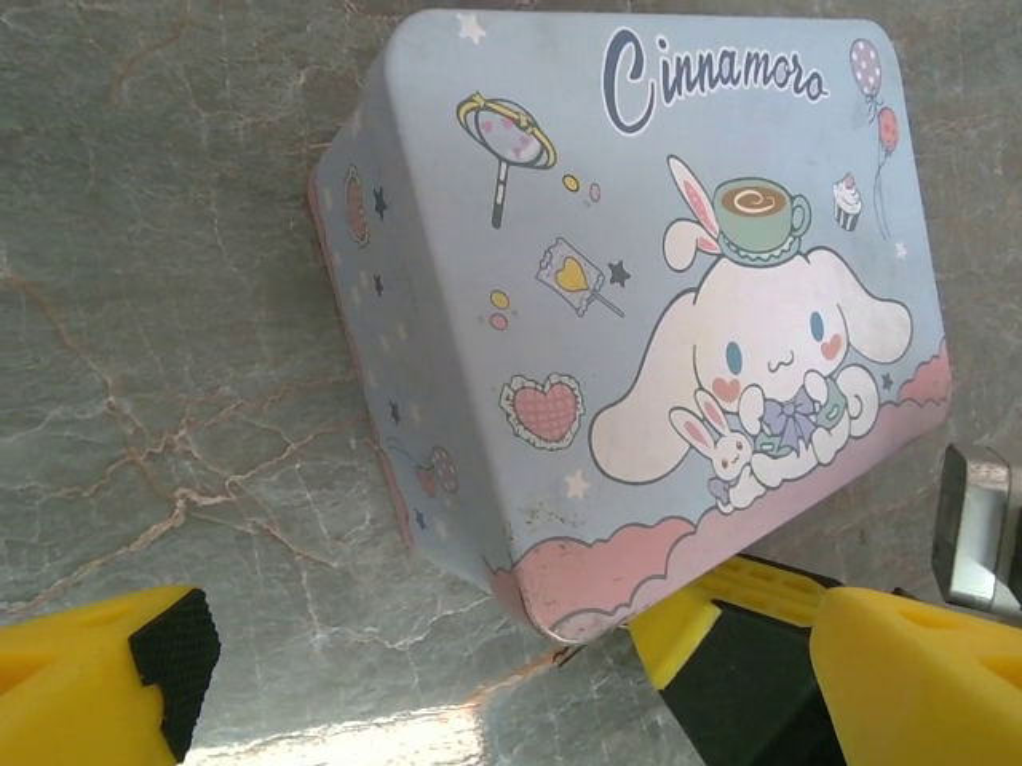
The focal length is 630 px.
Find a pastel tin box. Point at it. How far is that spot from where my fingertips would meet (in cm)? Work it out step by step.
Where the fingertips would meet: at (511, 616), depth ~ 9.4 cm
Pastel tin box: at (626, 246), depth ~ 13.7 cm
Forward = object depth - fingertip depth = 13.7 - 9.4 = 4.3 cm
Right of the fingertips ~ 2.6 cm
Down from the fingertips ~ -6.5 cm
Total distance = sqrt(forward**2 + right**2 + down**2) = sqrt(4.3**2 + 2.6**2 + (-6.5)**2) = 8.2 cm
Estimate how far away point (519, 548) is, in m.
0.121
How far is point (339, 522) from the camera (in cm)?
17.9
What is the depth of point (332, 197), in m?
0.157
